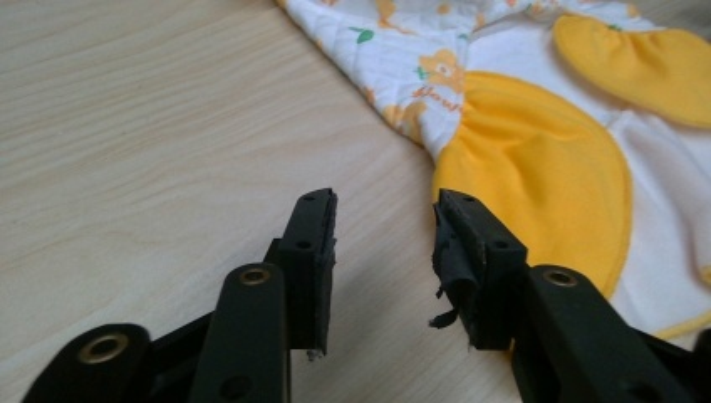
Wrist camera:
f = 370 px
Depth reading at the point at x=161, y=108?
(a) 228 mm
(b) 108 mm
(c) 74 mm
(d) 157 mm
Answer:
(d)
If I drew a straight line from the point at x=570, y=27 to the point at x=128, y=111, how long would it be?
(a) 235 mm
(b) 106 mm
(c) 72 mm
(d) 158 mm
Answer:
(a)
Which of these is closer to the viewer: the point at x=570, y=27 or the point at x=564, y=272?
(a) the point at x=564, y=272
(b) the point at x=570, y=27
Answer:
(a)
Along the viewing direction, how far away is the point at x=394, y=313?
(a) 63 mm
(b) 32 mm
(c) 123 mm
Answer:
(c)
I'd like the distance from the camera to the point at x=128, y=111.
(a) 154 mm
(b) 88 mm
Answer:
(a)
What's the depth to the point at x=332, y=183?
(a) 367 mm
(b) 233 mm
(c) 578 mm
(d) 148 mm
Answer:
(d)
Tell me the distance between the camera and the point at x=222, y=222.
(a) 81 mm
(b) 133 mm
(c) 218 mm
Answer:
(b)
